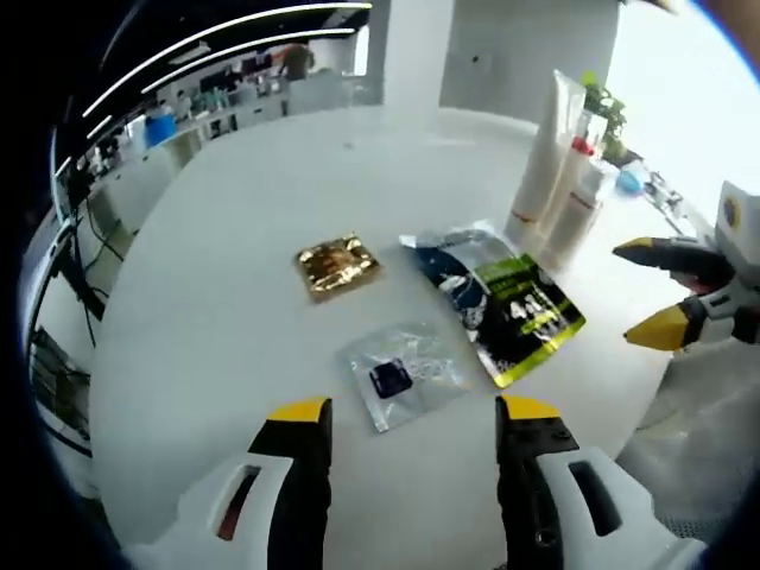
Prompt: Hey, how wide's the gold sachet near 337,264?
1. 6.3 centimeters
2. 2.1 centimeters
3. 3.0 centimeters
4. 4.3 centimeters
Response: 1

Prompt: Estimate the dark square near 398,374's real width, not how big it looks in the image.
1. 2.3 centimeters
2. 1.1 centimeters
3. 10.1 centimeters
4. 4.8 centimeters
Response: 1

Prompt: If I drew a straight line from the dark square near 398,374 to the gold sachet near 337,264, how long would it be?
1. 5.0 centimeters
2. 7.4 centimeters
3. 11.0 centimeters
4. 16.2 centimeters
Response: 3

